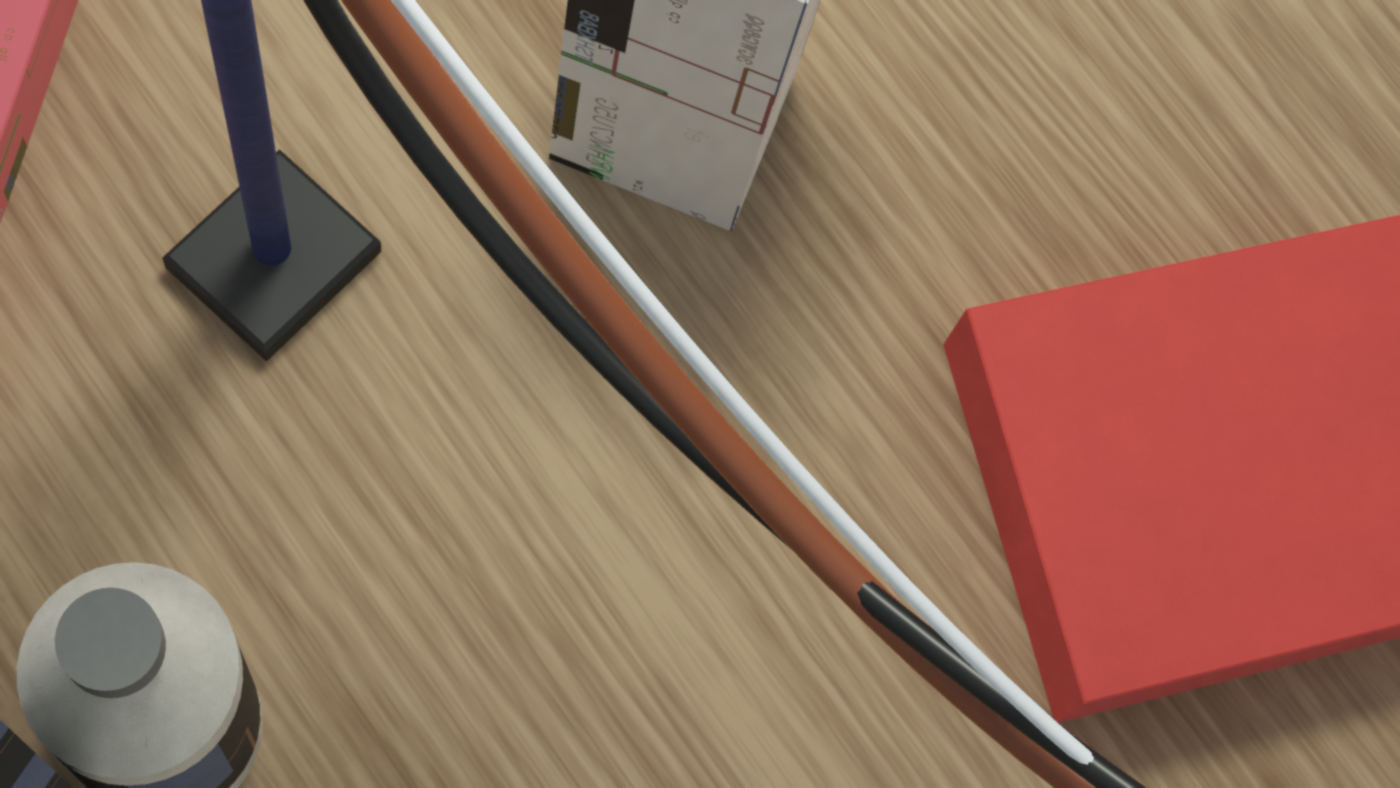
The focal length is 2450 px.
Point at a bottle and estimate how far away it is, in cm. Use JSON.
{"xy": [140, 682], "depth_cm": 70.3}
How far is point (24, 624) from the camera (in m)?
0.859
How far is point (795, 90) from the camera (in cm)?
94.8
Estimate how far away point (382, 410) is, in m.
0.895
